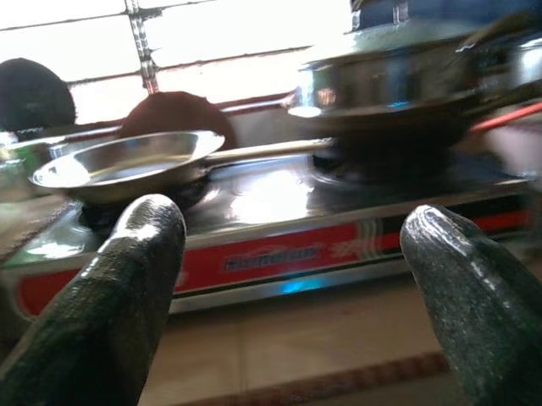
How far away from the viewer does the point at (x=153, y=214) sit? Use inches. 3.5 in
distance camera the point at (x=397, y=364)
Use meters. 0.289 m
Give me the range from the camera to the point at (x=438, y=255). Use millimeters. 82 mm
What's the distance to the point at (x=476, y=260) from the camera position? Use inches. 2.7 in
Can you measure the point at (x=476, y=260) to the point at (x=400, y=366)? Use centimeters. 26.1 cm
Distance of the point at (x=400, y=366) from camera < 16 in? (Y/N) Y
